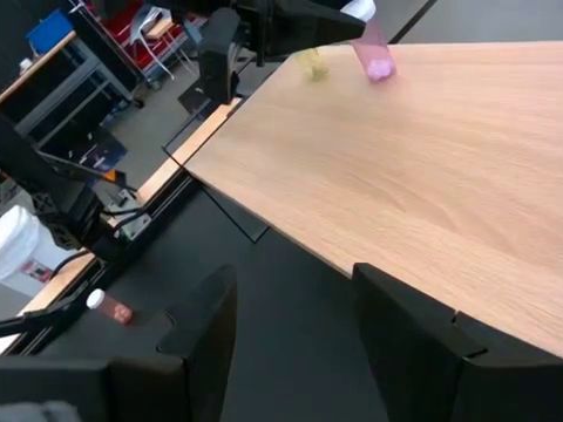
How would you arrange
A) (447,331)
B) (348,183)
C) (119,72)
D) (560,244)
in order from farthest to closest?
(119,72)
(348,183)
(560,244)
(447,331)

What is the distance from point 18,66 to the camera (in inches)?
132.66

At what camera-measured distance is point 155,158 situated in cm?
291.8

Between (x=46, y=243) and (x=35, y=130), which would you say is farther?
(x=35, y=130)

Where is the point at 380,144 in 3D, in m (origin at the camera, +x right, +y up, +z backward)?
(0.068, 0.046, -0.266)

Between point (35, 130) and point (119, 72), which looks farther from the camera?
point (119, 72)

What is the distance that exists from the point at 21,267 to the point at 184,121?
1642 millimetres

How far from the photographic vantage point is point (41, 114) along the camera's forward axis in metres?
3.44

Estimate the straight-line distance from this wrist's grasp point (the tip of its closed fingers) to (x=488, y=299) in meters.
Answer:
0.11

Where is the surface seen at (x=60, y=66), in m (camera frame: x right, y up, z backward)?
(-2.141, 1.402, -3.514)

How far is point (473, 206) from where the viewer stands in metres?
0.20

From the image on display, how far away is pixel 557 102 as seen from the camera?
21.4cm

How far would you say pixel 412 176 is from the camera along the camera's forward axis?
23.4 cm

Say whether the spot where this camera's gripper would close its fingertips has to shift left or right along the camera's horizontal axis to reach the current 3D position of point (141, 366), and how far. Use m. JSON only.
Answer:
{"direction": "left", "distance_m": 0.019}

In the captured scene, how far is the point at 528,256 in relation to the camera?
0.17m

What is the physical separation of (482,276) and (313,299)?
0.767ft

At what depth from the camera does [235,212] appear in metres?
0.55

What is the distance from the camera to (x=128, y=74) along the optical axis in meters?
3.97

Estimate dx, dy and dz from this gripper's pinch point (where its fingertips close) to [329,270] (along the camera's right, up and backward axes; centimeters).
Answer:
(4.6, -4.4, -29.8)

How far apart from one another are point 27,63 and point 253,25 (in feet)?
13.48

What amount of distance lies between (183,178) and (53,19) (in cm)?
369.8

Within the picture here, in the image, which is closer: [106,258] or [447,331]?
[447,331]

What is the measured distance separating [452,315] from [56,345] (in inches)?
26.03

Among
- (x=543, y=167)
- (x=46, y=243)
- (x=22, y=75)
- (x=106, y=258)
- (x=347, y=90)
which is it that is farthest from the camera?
(x=22, y=75)

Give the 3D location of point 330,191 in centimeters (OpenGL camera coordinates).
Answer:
(3.3, 1.3, -26.3)

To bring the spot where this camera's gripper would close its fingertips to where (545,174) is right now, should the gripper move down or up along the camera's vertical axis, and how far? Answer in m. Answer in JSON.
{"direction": "up", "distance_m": 0.037}

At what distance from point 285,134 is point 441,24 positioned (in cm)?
232.8
